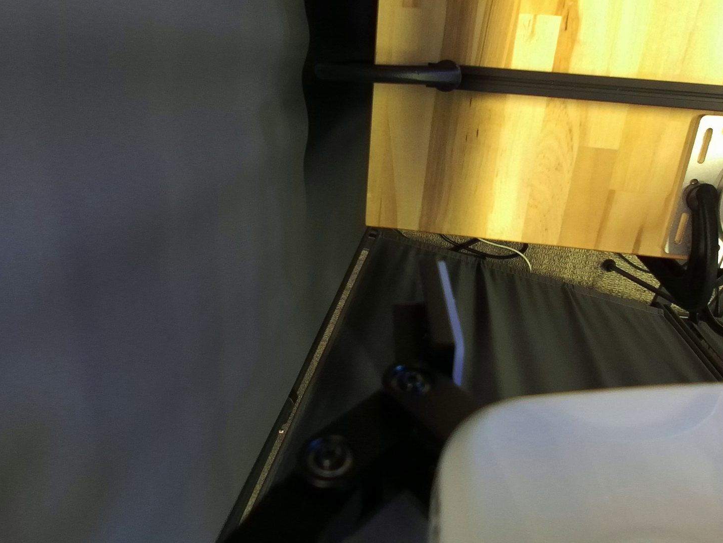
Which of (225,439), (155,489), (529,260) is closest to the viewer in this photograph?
(155,489)

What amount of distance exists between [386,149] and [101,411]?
323 mm

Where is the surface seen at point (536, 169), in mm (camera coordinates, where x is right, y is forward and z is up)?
(162, 492, 95)

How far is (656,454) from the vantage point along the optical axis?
0.222 feet

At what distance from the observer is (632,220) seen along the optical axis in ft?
1.621

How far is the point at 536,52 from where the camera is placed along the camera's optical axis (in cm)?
45.6

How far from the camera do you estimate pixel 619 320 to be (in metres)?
1.090

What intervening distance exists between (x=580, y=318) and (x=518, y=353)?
0.732ft

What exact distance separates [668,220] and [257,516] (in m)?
0.508

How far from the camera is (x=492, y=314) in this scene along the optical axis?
1.031 meters

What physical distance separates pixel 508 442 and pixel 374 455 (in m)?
0.030

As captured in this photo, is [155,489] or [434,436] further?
[155,489]

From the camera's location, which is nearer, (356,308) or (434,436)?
(434,436)

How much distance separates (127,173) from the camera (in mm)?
343

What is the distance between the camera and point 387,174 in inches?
20.32

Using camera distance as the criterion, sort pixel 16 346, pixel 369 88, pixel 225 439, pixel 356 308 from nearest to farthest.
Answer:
pixel 16 346, pixel 369 88, pixel 225 439, pixel 356 308

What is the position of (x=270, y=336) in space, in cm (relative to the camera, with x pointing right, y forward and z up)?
(-10.6, 62.5, -7.5)

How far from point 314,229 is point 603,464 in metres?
0.671

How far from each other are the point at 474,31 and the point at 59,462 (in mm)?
444

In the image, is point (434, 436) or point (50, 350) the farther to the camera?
point (50, 350)

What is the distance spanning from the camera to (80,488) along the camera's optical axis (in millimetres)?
342

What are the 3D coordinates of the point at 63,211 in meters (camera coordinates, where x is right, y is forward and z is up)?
(-0.163, 0.297, 0.033)

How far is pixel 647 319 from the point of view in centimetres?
111.5
